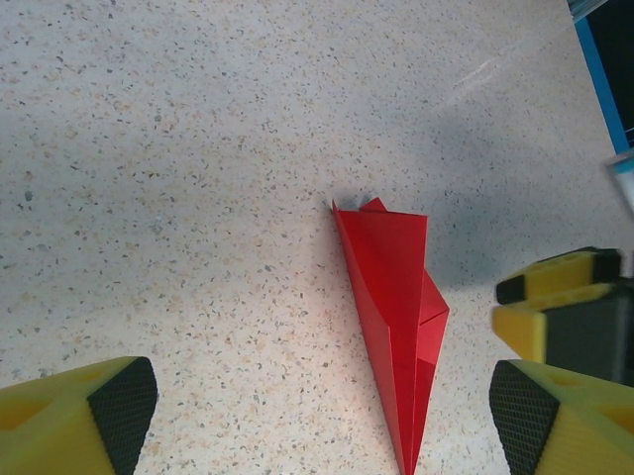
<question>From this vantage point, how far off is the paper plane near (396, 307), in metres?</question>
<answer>About 0.244 metres.</answer>
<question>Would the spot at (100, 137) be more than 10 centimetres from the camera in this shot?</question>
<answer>Yes.</answer>
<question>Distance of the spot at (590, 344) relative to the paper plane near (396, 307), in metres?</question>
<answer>About 0.102 metres.</answer>
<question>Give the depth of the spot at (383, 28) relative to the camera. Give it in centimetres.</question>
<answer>About 37.9 centimetres.</answer>
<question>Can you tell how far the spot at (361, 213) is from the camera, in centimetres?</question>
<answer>About 26.8 centimetres.</answer>
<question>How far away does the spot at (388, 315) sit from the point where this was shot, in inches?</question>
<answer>About 9.5 inches.</answer>
